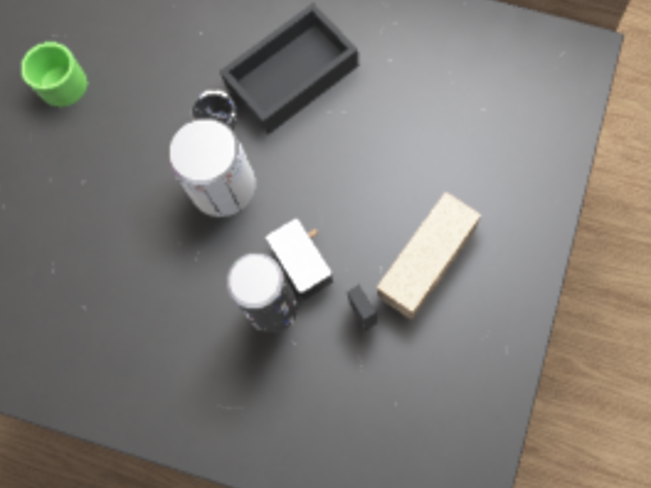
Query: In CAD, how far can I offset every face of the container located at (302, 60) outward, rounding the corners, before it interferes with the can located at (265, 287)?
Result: 180 millimetres
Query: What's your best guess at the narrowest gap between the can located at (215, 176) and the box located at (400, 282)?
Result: 181 millimetres
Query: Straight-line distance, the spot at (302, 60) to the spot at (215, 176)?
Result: 224 millimetres
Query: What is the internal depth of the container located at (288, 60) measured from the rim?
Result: 33 millimetres
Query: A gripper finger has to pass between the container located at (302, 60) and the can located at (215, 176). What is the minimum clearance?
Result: 43 millimetres
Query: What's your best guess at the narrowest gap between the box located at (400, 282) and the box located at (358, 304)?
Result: 16 millimetres
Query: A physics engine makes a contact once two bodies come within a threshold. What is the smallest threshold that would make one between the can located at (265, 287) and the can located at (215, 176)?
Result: 92 millimetres
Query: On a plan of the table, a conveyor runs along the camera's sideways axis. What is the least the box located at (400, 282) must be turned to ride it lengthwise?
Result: 54 degrees
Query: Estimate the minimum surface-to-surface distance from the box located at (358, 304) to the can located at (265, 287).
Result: 56 millimetres
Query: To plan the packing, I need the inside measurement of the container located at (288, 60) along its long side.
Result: 123 millimetres
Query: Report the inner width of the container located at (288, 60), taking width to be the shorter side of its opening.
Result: 67 millimetres
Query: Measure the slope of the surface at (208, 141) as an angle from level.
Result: 0 degrees
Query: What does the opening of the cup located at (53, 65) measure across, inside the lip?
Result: 52 millimetres
